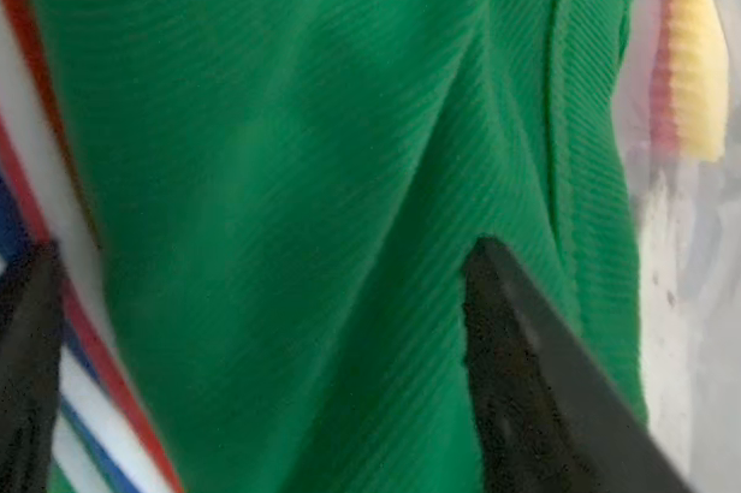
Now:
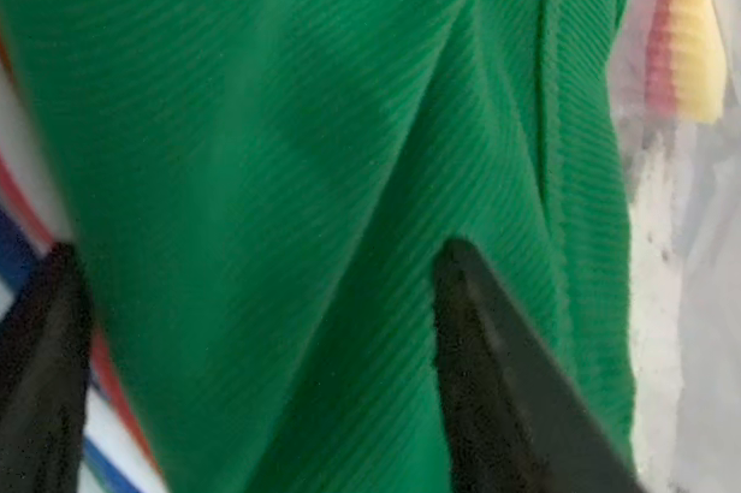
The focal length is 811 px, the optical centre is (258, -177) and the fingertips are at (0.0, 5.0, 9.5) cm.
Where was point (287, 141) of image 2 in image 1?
[306, 161]
